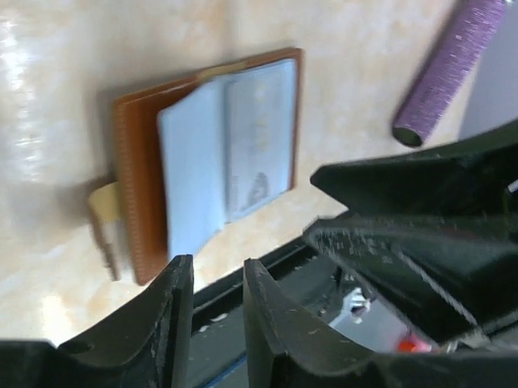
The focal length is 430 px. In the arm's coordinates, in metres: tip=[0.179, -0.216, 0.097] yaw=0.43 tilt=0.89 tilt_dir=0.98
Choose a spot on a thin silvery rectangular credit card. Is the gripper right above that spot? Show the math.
Thin silvery rectangular credit card: at (261, 87)
Spot straight below the gripper: (80, 198)
Error right in the image ≈ 0.124 m
Error up in the image ≈ 0.038 m
Image right, in the arm's axes = (cos(yaw), sin(yaw)) = (cos(0.43), sin(0.43)) = (0.909, 0.417)
Image up, in the arm's axes = (-sin(yaw), cos(yaw)) = (-0.417, 0.909)
Move = error right · image right + error up · image up = 0.124 · (0.909, 0.417) + 0.038 · (-0.417, 0.909) = (0.097, 0.086) m
Target = tip + move = (0.179, -0.216) + (0.097, 0.086) = (0.276, -0.130) m
Length of the move = √(0.097² + 0.086²) = 0.130 m
Lined up (within 0.02 m)? 0.130 ≥ 0.02, so no
